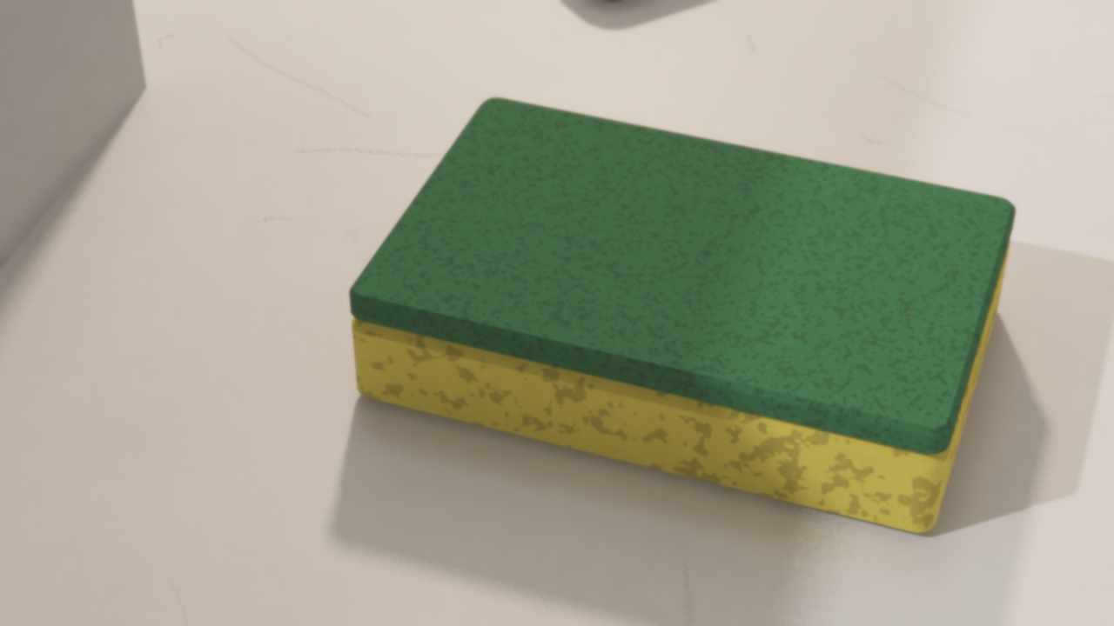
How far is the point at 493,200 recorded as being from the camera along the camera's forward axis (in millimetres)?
361

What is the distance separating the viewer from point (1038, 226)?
0.397 m

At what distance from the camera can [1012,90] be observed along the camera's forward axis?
43.6 centimetres

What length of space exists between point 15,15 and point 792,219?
155 mm

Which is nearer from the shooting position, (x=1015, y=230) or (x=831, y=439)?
(x=831, y=439)

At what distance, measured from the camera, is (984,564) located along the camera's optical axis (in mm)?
323

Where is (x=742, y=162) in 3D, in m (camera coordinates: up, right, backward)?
(0.029, 0.036, -0.370)

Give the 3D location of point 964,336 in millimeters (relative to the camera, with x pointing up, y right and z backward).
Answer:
(-4, 70, -330)

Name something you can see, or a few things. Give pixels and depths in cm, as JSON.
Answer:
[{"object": "sponge", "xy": [690, 308], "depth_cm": 33.6}]

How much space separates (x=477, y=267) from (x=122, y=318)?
7.6 cm

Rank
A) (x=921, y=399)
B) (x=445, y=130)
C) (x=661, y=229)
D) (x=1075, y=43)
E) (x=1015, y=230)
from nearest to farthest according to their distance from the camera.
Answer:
(x=921, y=399) < (x=661, y=229) < (x=1015, y=230) < (x=445, y=130) < (x=1075, y=43)

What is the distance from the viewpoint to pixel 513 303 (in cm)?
33.7

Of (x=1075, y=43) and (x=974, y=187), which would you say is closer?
(x=974, y=187)

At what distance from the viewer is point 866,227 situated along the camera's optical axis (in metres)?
0.354

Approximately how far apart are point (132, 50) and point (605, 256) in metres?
0.138

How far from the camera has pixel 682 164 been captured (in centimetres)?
37.0

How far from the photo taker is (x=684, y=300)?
338mm

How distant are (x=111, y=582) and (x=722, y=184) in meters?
0.133
